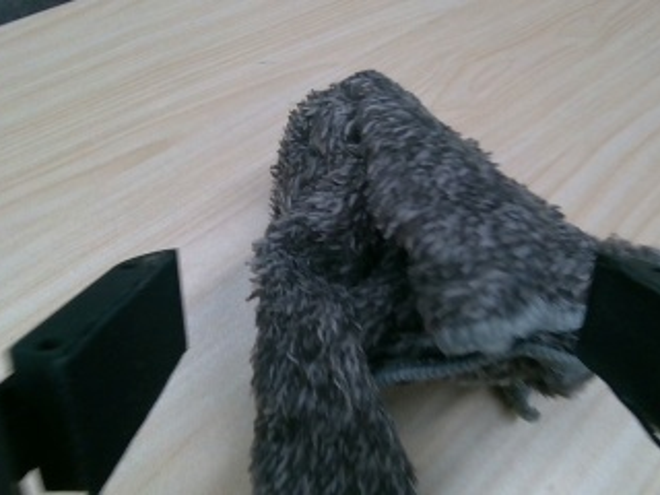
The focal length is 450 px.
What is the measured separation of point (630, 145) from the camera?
0.210 meters

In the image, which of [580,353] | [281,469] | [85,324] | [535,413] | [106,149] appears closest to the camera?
[85,324]

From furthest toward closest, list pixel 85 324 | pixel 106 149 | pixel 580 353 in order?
pixel 106 149, pixel 580 353, pixel 85 324

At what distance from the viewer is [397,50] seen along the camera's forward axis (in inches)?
9.26

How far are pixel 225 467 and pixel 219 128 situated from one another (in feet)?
0.458

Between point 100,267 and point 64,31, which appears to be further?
point 64,31

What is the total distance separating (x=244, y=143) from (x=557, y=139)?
0.484 feet

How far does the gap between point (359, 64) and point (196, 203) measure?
111mm

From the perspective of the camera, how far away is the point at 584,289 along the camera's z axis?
0.327 feet

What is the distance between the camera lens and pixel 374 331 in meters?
0.116

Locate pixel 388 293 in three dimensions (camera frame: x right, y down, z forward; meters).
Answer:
(0.015, 0.012, 0.116)

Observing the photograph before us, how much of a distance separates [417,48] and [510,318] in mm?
196

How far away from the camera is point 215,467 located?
0.141m

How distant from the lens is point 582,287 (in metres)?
0.100

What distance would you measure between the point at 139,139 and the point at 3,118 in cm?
6.2

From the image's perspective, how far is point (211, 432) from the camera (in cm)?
14.5

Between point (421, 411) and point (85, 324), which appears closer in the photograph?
point (85, 324)

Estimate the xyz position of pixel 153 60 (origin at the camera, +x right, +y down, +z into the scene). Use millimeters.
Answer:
(-87, -93, 224)

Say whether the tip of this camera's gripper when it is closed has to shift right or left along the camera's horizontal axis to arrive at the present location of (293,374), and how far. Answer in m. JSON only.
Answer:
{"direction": "left", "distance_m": 0.022}

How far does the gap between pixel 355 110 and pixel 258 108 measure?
0.101 meters

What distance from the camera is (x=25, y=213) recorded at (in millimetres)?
180

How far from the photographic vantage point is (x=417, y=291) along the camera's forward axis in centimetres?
9.0

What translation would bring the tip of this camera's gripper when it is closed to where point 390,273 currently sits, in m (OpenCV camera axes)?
(0.003, -0.001, 0.004)

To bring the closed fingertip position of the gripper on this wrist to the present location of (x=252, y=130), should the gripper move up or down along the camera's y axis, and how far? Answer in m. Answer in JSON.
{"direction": "up", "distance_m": 0.061}

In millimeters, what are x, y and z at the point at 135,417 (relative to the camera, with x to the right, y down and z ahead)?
(-33, 29, 76)

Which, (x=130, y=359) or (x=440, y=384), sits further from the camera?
(x=440, y=384)

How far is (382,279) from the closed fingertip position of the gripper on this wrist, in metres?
0.004
